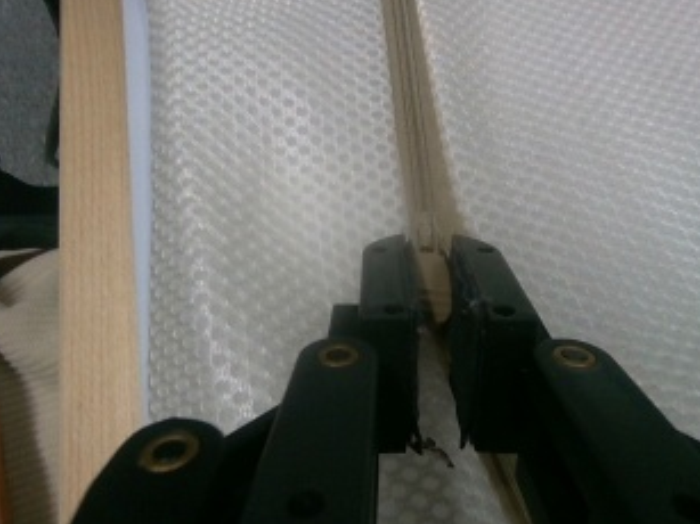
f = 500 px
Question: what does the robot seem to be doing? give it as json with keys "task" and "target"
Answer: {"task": "gripping or sliding a zipper", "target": "tan piece on the beige strip"}

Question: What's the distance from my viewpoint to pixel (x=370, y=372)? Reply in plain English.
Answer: Pixel (x=370, y=372) lies at roughly 6.7 centimetres from the camera.

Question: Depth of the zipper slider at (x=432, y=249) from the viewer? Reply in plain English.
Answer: In this image, the depth of the zipper slider at (x=432, y=249) is roughly 10.5 centimetres.

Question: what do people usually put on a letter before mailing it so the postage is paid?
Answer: a stamp

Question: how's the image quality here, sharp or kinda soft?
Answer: a bit soft and grainy

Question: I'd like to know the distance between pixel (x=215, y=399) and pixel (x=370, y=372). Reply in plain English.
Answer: From pixel (x=215, y=399) to pixel (x=370, y=372) it is 5.6 centimetres.

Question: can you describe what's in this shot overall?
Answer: two black gripper fingers with brass-coloured rings at their joints are closed in around a tan piece on a beige strip that looks like a zipper. the strip runs through a shiny, whitish material with a dimpled texture. there's a light wooden edge along the left side, with some grey and dark stuff beyond it.

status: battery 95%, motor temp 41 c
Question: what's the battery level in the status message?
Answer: 95%

